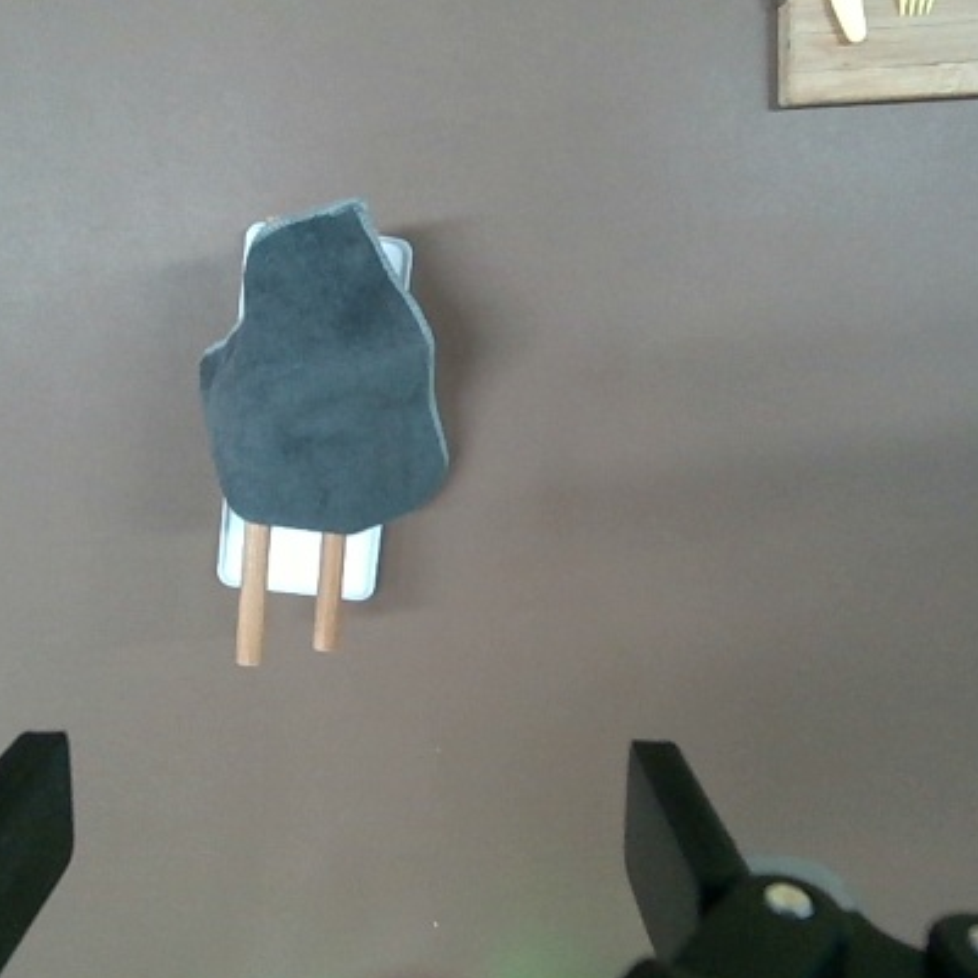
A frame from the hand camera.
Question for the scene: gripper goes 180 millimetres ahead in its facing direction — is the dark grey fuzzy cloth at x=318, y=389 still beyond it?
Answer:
Yes.
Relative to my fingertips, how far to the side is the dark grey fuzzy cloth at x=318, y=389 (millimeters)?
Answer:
Estimate: 37 millimetres left.
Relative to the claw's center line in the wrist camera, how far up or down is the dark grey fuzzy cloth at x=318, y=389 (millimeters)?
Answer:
Moving 59 millimetres up aligns it.
